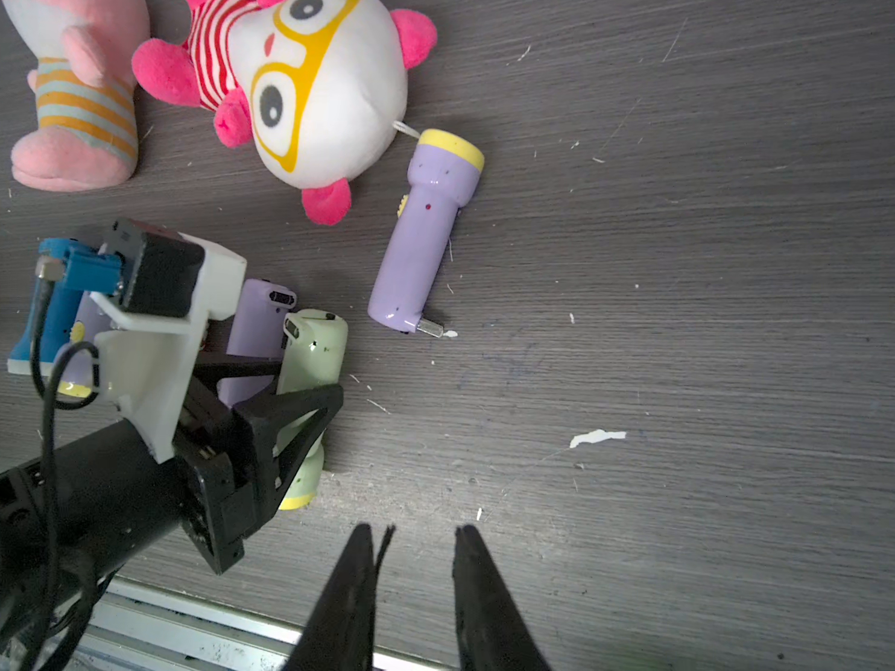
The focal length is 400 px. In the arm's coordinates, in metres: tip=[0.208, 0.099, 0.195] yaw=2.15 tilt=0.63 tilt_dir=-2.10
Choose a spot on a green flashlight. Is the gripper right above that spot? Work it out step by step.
Green flashlight: pixel (318, 338)
Where the gripper would land: (512, 421)
Error right in the picture ~ -0.112 m
Error up in the picture ~ 0.049 m
Picture right, in the arm's axes = (cos(yaw), sin(yaw)) = (cos(2.15), sin(2.15)) = (-0.547, 0.837)
Picture up, in the arm's axes = (-sin(yaw), cos(yaw)) = (-0.837, -0.547)
Move = error right * picture right + error up * picture up = -0.112 * (-0.547, 0.837) + 0.049 * (-0.837, -0.547) = (0.020, -0.121) m
Target = tip + move = (0.208, 0.099) + (0.020, -0.121) = (0.228, -0.022) m
Distance to move = sqrt(0.020**2 + (-0.121)**2) = 0.123 m
Lined up (within 0.02 m)? 0.123 >= 0.02, so no
